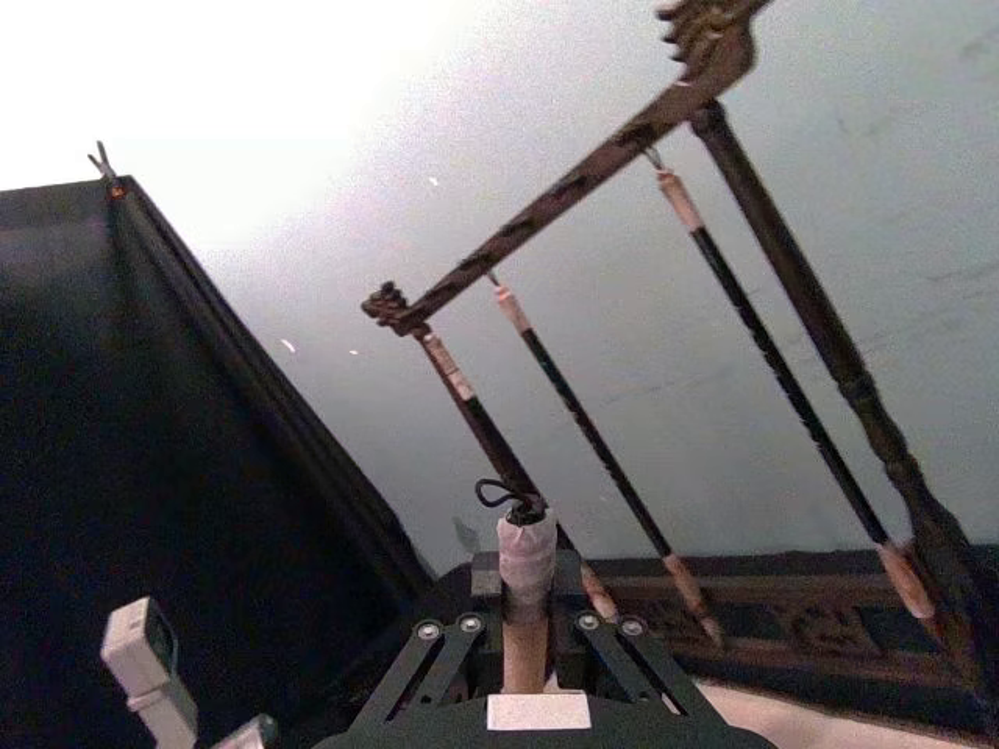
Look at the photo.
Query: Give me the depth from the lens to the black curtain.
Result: About 949 mm.
